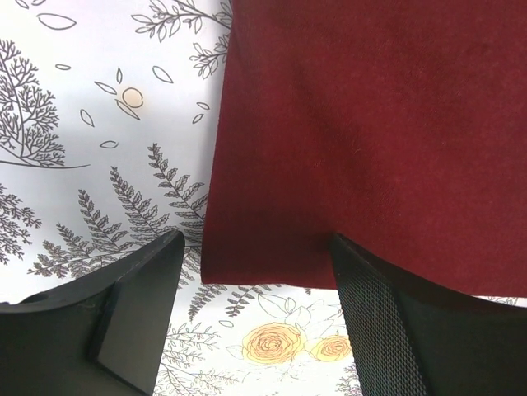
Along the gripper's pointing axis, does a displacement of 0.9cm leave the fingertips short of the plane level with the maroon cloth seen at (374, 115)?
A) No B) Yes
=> B) Yes
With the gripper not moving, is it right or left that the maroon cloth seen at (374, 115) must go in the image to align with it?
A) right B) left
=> B) left
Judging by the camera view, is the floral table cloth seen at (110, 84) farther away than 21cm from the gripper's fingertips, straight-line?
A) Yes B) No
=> B) No
